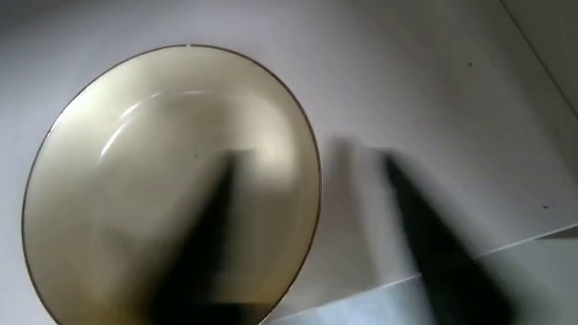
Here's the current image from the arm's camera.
Operator: From the camera, how far is the spot at (263,195) in mm? No need to be exact.
Robot: Approximately 140 millimeters
Operator: Say whether the spot at (239,176) sits closer to the lens than the spot at (30,102) does.
Robot: Yep
Operator: Could you check if the spot at (6,150) is closer to the camera than 500 millimeters?
Robot: Yep
Operator: If you stretched a string from the spot at (93,311) straight to the spot at (41,216), how long would it be in mm? No need to be exact.
Robot: Approximately 48 millimeters
Operator: In the actual world, the spot at (30,102) is how far from the spot at (6,150) in mm? No need to be exact.
Robot: Approximately 35 millimeters
